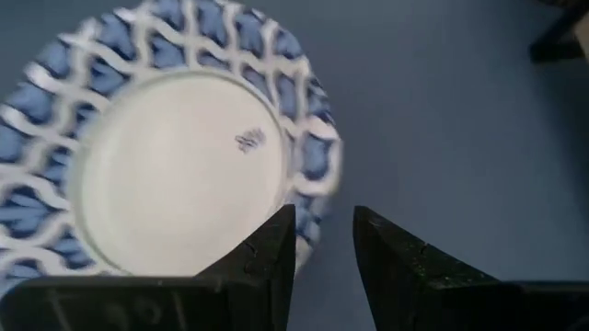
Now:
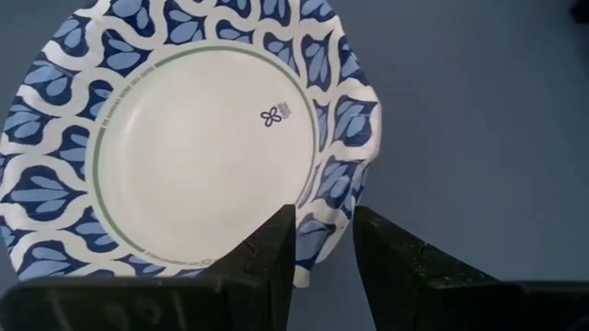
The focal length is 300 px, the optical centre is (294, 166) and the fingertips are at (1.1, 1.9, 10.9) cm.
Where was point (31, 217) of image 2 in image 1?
[9, 235]
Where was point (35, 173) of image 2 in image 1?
[14, 191]
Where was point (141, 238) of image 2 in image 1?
[117, 256]
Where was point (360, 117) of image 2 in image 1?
[319, 153]
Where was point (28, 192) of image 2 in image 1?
[7, 210]
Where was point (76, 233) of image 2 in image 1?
[54, 250]
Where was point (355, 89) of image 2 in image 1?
[317, 126]
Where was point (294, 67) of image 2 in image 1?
[268, 97]
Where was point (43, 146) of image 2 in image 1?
[23, 165]
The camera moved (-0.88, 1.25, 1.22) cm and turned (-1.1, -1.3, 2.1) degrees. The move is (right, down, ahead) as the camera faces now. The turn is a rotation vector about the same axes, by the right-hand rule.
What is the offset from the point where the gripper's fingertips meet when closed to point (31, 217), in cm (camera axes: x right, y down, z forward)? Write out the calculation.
In image 1: (9, 235)
Lens distortion: small
Corrected for the turn = (9, 235) rotated by (1.1, 1.3, -2.1) degrees = (25, 238)
Parallax in y = 238 - 217 = 21 px
Pixels from centre = 238 - 166 = 72 px
Depth = (focal length * move down - pixels from centre * move ahead) / parallax = (300 * 1.25 - 72 * 1.22) / 21 = (375 - 87.84) / 21 = 287.16 / 21 = 13.7 cm
Right of the camera ~ -12.2 cm
Down from the camera ~ 2.3 cm
Offset = (right, down, depth) - fingertips = (-12.2, 2.3, 13.7) - (1.1, 1.9, 10.9) = (-13.3, 0.4, 2.8) cm
If I closed now, would that point be between the fingertips? no
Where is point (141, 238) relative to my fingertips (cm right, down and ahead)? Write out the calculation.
In image 1: (117, 256)
Lens distortion: small
Corrected for the turn = (117, 256) rotated by (1.1, 1.3, -2.1) degrees = (130, 255)
Parallax in y = 255 - 238 = 17 px
Pixels from centre = 255 - 166 = 89 px
Depth = (focal length * move down - pixels from centre * move ahead) / parallax = (300 * 1.25 - 89 * 1.22) / 17 = (375 - 108.58) / 17 = 266.42 / 17 = 15.7 cm
Right of the camera = (x - centre x) * depth / focal length = (141 - 294) * 15.7 / 300 = -8.0 cm
Down from the camera = (y - centre y) * depth / focal length = (238 - 166) * 15.7 / 300 = 3.8 cm
Offset = (right, down, depth) - fingertips = (-8.0, 3.8, 15.7) - (1.1, 1.9, 10.9) = (-9.1, 1.9, 4.8) cm
If I closed now, would that point be between the fingertips? no
